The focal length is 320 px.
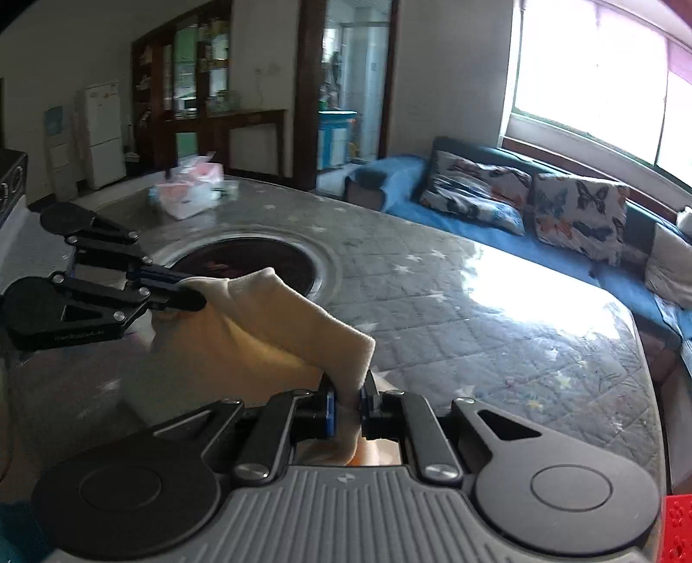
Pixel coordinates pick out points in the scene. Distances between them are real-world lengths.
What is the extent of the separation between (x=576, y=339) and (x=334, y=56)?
4071 millimetres

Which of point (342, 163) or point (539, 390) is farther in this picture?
point (342, 163)

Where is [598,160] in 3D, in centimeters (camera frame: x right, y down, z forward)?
(192.1, -107.9, 170.8)

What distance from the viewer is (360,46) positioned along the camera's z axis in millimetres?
3189

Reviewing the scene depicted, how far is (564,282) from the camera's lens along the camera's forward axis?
46.3 cm

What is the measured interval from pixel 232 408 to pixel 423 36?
228.2 centimetres

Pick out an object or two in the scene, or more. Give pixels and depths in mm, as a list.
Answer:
- table (475, 338): 339 mm
- pink tissue pack (190, 195): 540 mm
- dark round inset (246, 264): 436 mm
- cloth (268, 328): 168 mm

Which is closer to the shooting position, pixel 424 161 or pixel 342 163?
pixel 424 161

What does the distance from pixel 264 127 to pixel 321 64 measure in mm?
721

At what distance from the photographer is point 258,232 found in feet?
1.711

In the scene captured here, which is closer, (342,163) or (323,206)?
(323,206)

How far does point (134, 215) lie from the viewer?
22.78 inches

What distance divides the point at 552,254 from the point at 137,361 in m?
1.644

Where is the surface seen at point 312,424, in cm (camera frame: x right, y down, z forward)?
(-1.1, 3.7, 9.0)

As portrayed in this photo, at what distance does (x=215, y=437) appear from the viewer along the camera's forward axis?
0.066 m

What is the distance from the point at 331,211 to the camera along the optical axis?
61.2 cm

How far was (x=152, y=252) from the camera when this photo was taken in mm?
449

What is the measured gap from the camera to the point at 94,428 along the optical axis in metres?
0.198
